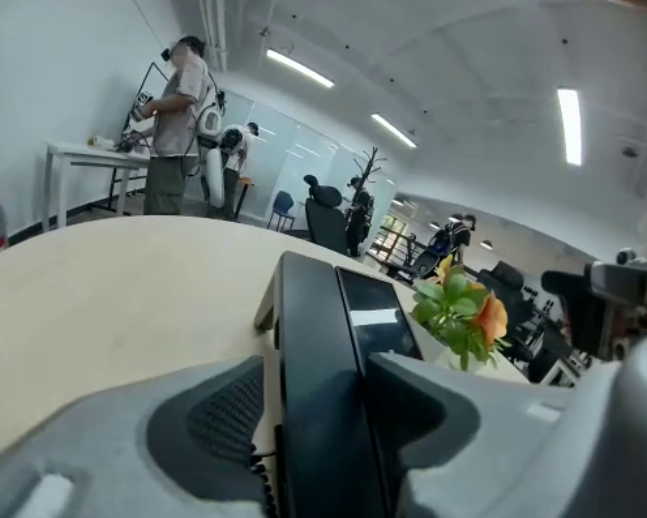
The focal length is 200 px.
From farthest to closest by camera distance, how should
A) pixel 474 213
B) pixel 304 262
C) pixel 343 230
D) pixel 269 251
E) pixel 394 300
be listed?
pixel 474 213 → pixel 343 230 → pixel 269 251 → pixel 394 300 → pixel 304 262

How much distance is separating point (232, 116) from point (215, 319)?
4600 mm

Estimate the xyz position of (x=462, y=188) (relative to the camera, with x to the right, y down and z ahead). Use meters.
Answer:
(3.198, -1.630, 3.900)

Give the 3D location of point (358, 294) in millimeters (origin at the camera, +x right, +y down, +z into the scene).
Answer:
(27, 28, 152)

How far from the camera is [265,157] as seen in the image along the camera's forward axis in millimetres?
3881

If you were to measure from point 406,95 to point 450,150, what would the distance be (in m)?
1.820

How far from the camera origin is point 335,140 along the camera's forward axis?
168.67 inches

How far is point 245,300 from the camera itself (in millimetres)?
231

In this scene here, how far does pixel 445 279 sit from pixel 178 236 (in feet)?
1.300

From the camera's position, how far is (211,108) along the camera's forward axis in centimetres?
96.0

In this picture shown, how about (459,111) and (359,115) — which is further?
(359,115)

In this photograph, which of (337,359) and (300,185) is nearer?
(337,359)

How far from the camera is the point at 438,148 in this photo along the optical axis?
4.402 m

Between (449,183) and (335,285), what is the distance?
5.366 m

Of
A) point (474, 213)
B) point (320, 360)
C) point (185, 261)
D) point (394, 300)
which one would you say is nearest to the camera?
point (320, 360)

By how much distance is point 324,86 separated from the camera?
142.91 inches

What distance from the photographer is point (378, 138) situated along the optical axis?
4.626m

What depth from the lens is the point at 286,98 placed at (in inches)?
138.17

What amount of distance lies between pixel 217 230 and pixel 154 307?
28.9 centimetres

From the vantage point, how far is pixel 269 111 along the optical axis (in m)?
3.509

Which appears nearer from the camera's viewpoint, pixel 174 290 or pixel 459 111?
pixel 174 290

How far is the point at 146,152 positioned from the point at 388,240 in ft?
19.354

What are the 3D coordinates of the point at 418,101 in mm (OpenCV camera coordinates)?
(2009, -3334, 3309)
